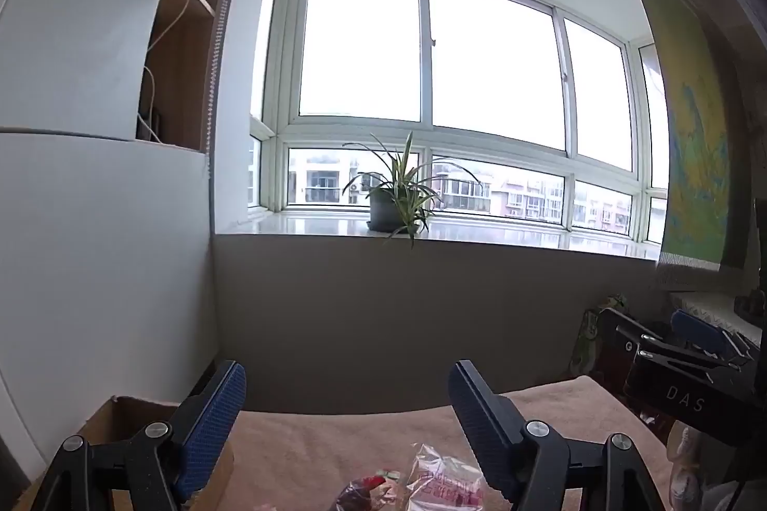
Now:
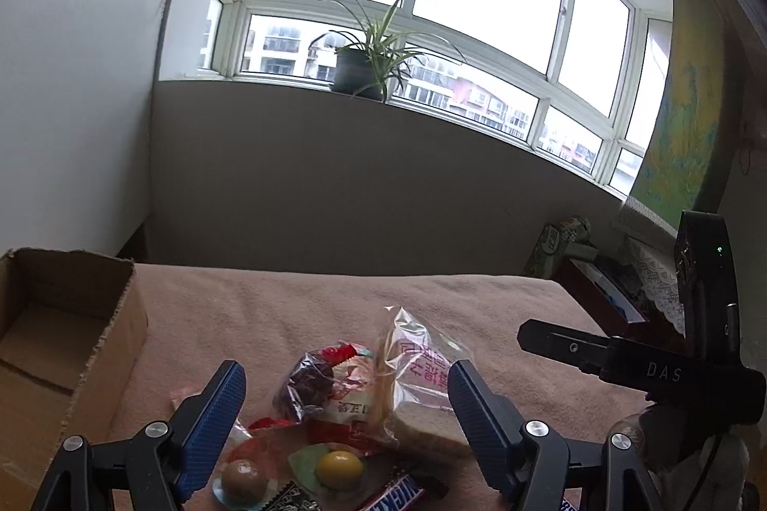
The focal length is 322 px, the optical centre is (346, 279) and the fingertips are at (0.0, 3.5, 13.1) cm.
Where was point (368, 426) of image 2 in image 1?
out of view
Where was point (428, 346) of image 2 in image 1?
[440, 472]
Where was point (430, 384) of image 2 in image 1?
[437, 499]
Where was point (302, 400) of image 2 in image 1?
out of view
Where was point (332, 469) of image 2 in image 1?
out of view
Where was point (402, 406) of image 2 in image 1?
out of view
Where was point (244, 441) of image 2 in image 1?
out of view
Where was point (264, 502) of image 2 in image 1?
out of view
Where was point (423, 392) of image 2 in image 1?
[430, 506]
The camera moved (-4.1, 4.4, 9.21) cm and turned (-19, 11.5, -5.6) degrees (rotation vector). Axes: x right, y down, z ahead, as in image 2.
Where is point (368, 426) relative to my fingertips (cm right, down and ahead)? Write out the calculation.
Same point in image 1: out of view, so can't triangulate
Depth ≈ 19.9 cm
Right of the camera ≈ 1.5 cm
Down from the camera ≈ 9.8 cm
Offset = (right, down, depth) − fingertips = (1.5, 9.8, 19.9) − (0.0, 3.5, 13.1) = (1.5, 6.3, 6.8) cm
Between the fingers? no
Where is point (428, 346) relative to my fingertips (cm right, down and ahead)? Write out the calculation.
Same point in image 1: (440, 472)
Lens distortion: too large to triangulate
Depth ≈ 21.8 cm
Right of the camera ≈ 5.8 cm
Down from the camera ≈ 4.7 cm
Offset = (right, down, depth) − fingertips = (5.8, 4.7, 21.8) − (0.0, 3.5, 13.1) = (5.8, 1.2, 8.7) cm
Between the fingers? no
